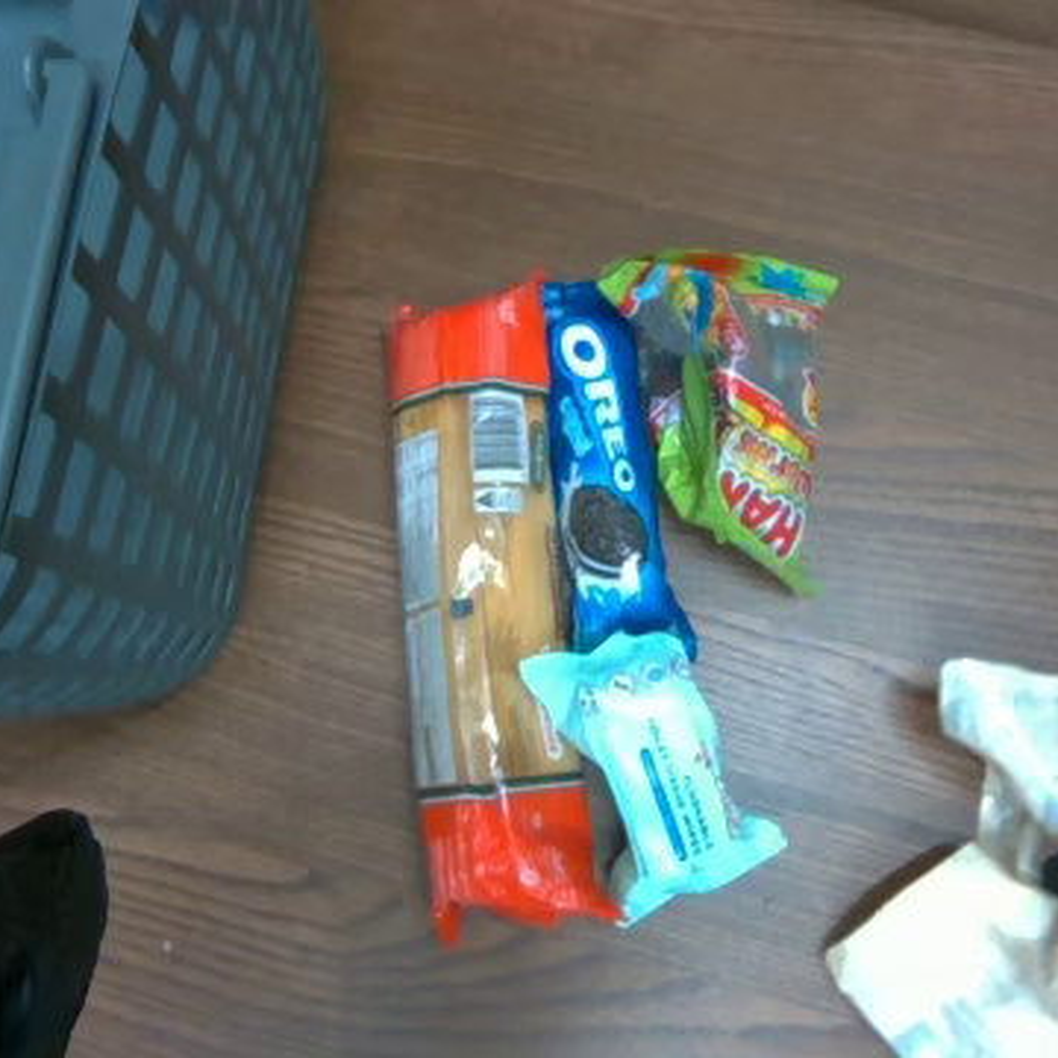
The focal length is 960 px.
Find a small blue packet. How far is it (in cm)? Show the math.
Location: (601, 451)
Edge pixels: (587, 284), (633, 634)
Apparent size = sqrt((633 - 587)^2 + (634 - 284)^2) = 353 px
Real size ≈ 17.3 cm
Distance from the camera = focal length * real size / apparent size = 960 * 17.3 / 353 = 47.0 cm
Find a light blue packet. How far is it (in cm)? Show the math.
Location: (621, 695)
Edge pixels: (606, 642), (707, 890)
Apparent size = sqrt((707 - 606)^2 + (890 - 642)^2) = 268 px
Real size ≈ 11.3 cm
Distance from the camera = focal length * real size / apparent size = 960 * 11.3 / 268 = 40.5 cm
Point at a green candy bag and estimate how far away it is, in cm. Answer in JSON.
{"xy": [724, 310], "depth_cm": 43.3}
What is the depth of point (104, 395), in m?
0.27
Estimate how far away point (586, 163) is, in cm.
52.9
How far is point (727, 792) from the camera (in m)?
0.45
